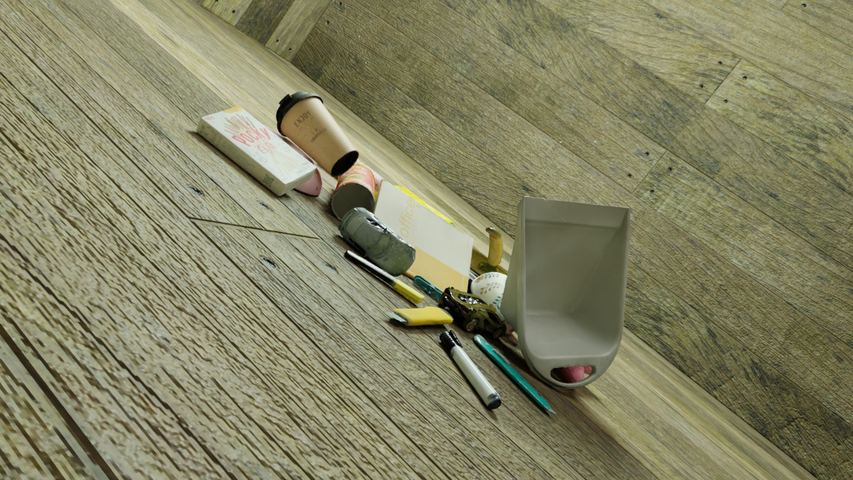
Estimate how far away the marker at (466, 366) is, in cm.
71.3
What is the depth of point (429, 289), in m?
0.932
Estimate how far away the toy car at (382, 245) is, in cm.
88.1
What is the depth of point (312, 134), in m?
0.978
